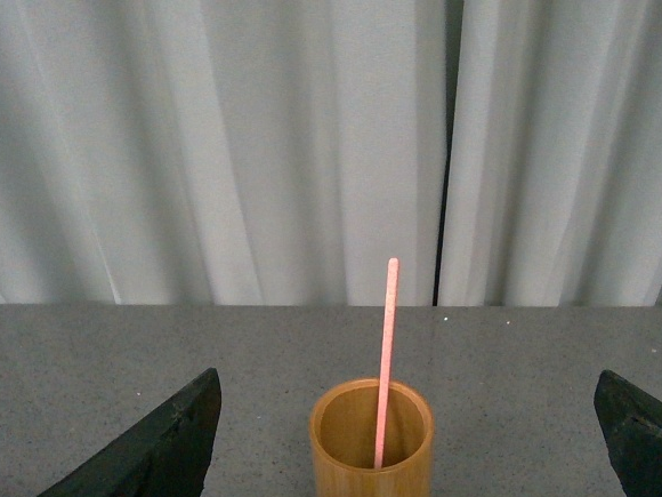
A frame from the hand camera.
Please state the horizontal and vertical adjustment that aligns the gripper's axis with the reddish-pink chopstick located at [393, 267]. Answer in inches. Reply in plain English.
To line the gripper up with the reddish-pink chopstick located at [393, 267] in its own frame, it should move 0.5 in to the right and 3.1 in down.
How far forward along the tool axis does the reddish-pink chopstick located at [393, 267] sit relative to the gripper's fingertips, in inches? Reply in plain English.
The approach-axis offset between the TCP and the reddish-pink chopstick located at [393, 267] is 7.8 in.
